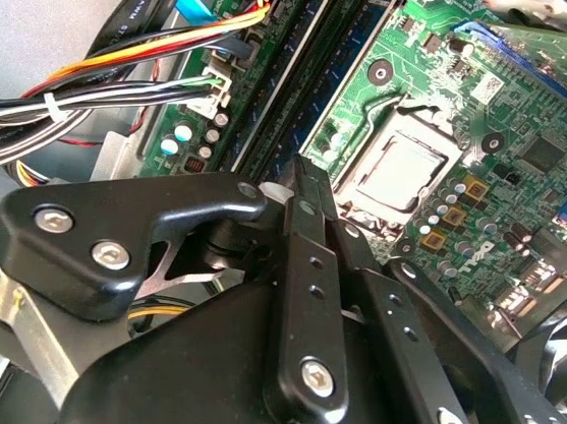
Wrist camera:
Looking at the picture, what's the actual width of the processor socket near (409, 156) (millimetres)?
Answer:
I'd estimate 56 mm.
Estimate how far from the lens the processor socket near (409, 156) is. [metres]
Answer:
It's roughly 0.20 m from the lens.
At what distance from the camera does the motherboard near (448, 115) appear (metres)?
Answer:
It's roughly 0.20 m from the lens.
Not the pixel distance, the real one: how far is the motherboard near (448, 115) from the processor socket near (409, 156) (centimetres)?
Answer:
3 cm
